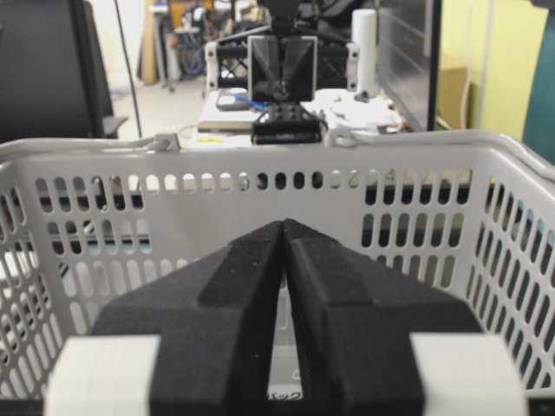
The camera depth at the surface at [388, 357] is 0.078 metres.
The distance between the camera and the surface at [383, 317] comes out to 0.082 metres.
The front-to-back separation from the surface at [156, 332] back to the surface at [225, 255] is 0.036 metres.
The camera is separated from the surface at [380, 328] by 0.081 metres.
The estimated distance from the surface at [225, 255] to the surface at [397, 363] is 0.049 metres.
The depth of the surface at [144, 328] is 0.081 metres.
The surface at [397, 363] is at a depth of 0.078 metres.
